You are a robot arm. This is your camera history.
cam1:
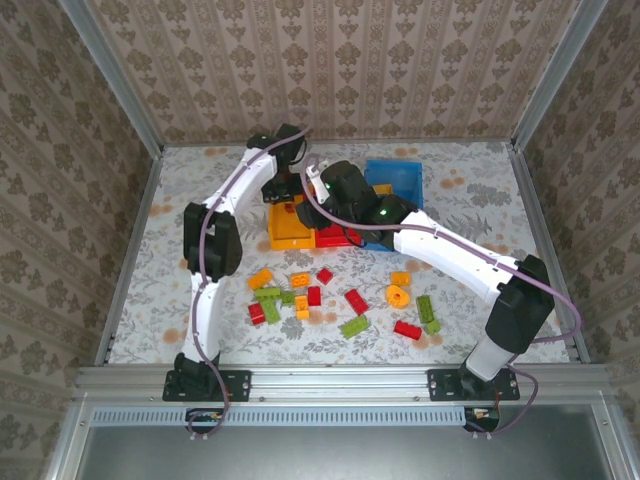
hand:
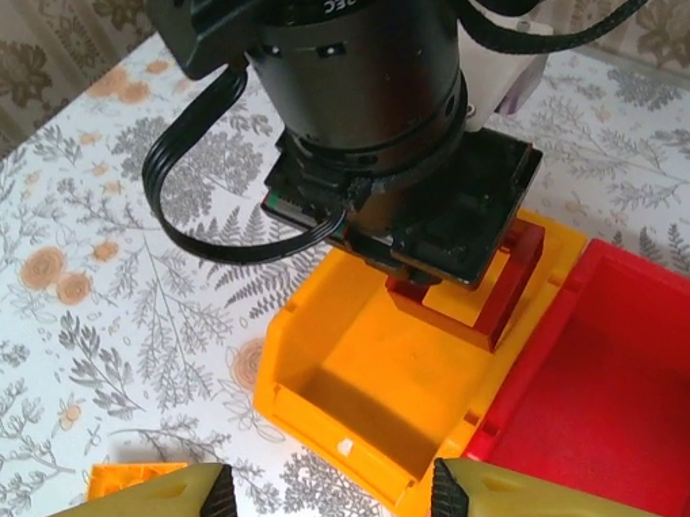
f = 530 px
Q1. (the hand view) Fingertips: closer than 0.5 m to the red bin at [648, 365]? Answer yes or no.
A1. Yes.

